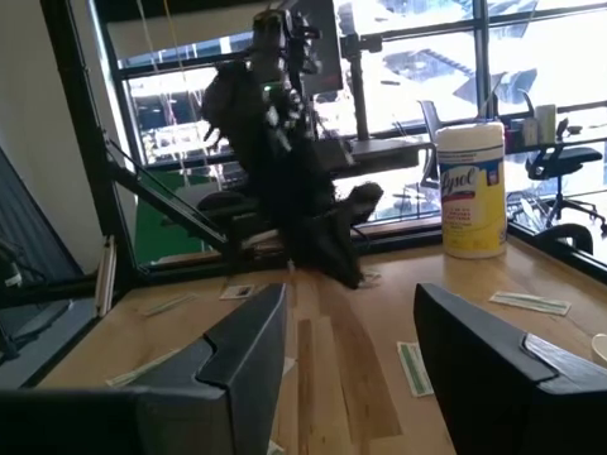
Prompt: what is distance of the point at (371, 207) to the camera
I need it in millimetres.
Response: I'd estimate 447 millimetres.

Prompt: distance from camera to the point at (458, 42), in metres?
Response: Depth: 3.410 metres.

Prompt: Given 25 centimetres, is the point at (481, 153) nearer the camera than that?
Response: No

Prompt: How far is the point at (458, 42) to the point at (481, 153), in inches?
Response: It comes to 130.7 inches.

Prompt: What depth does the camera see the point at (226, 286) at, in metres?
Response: Close to 0.722 metres.

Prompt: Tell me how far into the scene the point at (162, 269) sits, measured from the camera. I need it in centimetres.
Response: Depth: 81.3 centimetres.

